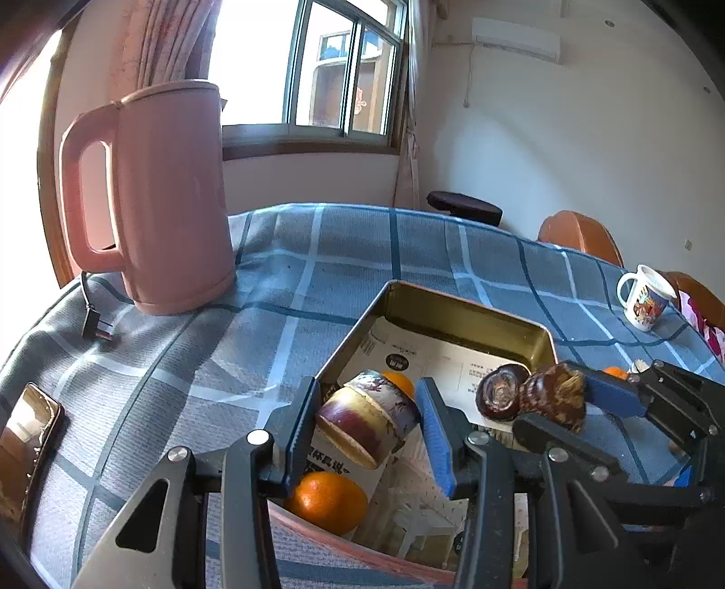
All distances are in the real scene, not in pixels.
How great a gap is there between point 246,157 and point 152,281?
1017 millimetres

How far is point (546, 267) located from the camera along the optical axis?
0.378 meters

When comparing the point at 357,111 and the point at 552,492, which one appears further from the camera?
the point at 357,111

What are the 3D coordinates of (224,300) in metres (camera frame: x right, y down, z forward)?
(-0.146, -0.012, 0.263)

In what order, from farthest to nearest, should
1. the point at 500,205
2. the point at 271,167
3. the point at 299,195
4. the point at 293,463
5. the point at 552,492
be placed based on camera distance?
1. the point at 500,205
2. the point at 299,195
3. the point at 271,167
4. the point at 293,463
5. the point at 552,492

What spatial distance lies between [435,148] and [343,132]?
109.6 centimetres

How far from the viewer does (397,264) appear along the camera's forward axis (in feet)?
1.121

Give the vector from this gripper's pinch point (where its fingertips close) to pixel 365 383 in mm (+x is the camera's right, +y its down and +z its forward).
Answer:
(1, -8, -26)

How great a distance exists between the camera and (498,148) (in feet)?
6.363

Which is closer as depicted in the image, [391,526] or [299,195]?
[391,526]

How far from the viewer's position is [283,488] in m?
0.064

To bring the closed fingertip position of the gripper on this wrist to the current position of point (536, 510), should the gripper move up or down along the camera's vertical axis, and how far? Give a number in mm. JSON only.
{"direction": "down", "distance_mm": 22}

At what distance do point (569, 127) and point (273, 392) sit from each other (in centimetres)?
274.8

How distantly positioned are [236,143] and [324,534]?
1247 mm

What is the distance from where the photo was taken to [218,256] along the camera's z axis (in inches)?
10.40

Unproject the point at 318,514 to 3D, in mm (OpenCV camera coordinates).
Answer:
(-19, 82, 91)

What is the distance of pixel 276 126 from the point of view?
3.526ft

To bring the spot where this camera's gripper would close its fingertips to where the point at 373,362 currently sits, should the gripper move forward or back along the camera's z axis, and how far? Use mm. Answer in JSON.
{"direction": "forward", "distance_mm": 84}

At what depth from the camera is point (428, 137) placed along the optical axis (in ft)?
7.182

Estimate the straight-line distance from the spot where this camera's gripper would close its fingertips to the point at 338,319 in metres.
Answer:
0.130

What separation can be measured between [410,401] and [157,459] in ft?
0.510

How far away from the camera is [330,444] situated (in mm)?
150

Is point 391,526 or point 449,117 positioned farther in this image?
point 449,117

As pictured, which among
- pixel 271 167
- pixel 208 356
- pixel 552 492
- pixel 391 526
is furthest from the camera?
pixel 271 167

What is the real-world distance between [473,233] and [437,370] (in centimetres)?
25.6

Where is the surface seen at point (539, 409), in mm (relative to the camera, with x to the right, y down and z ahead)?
(77, 43, 100)

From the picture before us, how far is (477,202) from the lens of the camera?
203.0 centimetres
